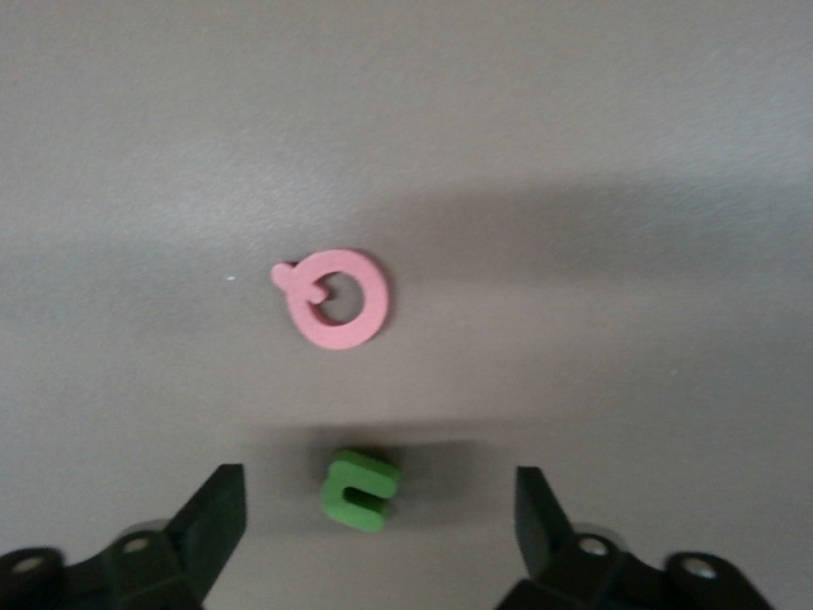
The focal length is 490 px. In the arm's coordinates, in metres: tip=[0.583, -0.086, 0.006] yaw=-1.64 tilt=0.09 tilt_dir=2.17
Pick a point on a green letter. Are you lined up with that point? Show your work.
Green letter: pixel (357, 488)
Where the gripper would land: (381, 488)
Error right in the picture ≈ -0.009 m
Error up in the picture ≈ 0.000 m
Picture right, in the arm's axes = (cos(yaw), sin(yaw)) = (cos(-1.64), sin(-1.64)) = (-0.069, -0.998)
Picture up, in the arm's axes = (-sin(yaw), cos(yaw)) = (0.998, -0.069)
Move = error right * picture right + error up * picture up = -0.009 * (-0.069, -0.998) + 0.000 * (0.998, -0.069) = (0.001, 0.009) m
Goal = tip + move = (0.583, -0.086) + (0.001, 0.009) = (0.584, -0.077) m
Distance to move = sqrt(0.001^2 + 0.009^2) = 0.009 m
Lined up (within 0.02 m)? 0.009 < 0.02, so yes
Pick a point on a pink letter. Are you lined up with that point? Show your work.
Pink letter: pixel (333, 299)
Where the gripper would land: (381, 488)
Error right in the picture ≈ -0.015 m
Error up in the picture ≈ 0.066 m
Picture right, in the arm's axes = (cos(yaw), sin(yaw)) = (cos(-1.64), sin(-1.64)) = (-0.069, -0.998)
Picture up, in the arm's axes = (-sin(yaw), cos(yaw)) = (0.998, -0.069)
Move = error right * picture right + error up * picture up = -0.015 * (-0.069, -0.998) + 0.066 * (0.998, -0.069) = (0.067, 0.010) m
Goal = tip + move = (0.583, -0.086) + (0.067, 0.010) = (0.650, -0.076) m
Distance to move = sqrt(0.067^2 + 0.010^2) = 0.068 m
Lined up (within 0.02 m)? 0.068 >= 0.02, so no
